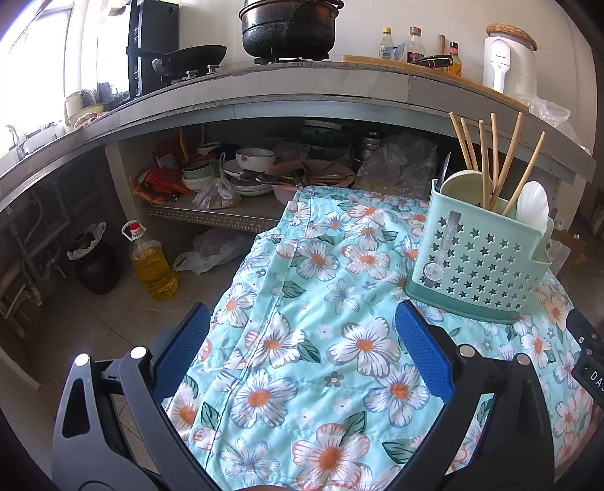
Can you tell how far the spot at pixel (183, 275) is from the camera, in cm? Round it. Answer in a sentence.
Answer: Relative to the camera, the spot at pixel (183, 275) sits at a depth of 98cm.
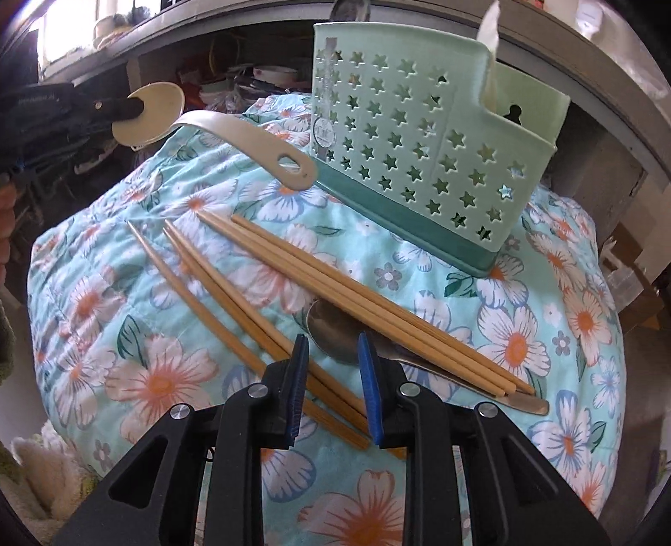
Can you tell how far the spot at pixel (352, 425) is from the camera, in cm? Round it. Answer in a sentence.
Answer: Relative to the camera, the spot at pixel (352, 425) sits at a depth of 11cm.
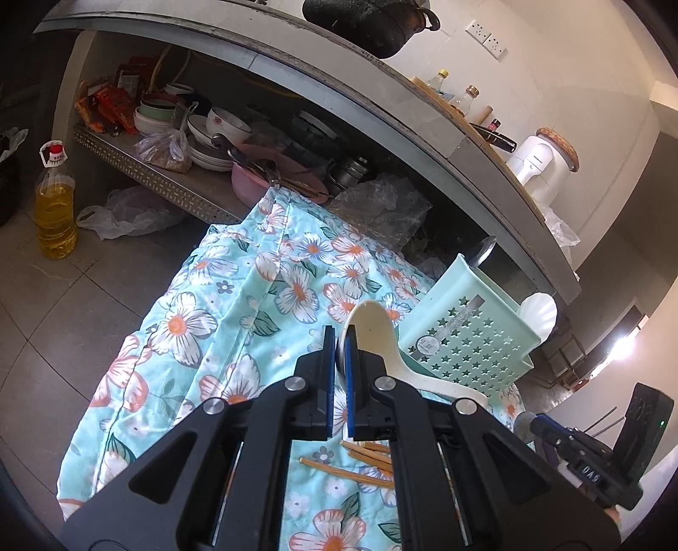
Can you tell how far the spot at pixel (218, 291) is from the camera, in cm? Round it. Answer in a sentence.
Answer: Relative to the camera, the spot at pixel (218, 291) sits at a depth of 22cm.
